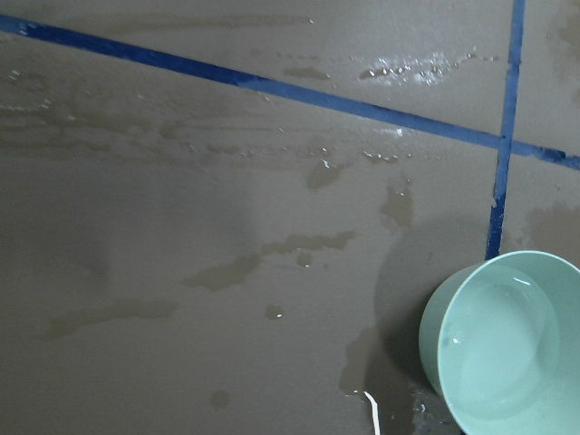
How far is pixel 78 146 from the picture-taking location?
0.804 feet

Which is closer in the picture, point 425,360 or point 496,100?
point 425,360

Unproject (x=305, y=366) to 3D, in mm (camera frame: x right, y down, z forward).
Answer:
(10, 91, 263)

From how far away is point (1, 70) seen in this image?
24.0 cm

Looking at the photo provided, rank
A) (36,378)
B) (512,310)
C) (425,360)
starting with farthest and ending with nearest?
(512,310) → (425,360) → (36,378)

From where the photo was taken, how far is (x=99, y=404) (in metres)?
0.238

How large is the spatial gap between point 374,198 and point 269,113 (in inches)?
3.48

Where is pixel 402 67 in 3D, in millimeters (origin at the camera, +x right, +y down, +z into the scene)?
(77, -105, 290)

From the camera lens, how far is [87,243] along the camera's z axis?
0.796ft

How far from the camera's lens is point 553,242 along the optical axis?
30.4cm

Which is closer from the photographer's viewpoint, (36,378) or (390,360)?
(36,378)

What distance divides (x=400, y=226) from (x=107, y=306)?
18.8cm

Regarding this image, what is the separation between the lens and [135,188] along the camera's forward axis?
0.820 feet

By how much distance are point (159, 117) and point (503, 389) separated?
284 millimetres

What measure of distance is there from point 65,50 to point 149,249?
12.7 centimetres

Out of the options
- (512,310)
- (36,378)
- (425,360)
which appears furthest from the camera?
(512,310)

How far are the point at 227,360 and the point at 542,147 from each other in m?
0.267

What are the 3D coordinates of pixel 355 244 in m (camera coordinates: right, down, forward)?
(0.043, 0.016, 0.275)

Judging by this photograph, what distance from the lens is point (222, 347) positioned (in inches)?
9.99

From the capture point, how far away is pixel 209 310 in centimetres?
25.4

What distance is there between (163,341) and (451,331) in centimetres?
18.3

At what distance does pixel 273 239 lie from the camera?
0.867ft

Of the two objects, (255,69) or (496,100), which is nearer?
(255,69)
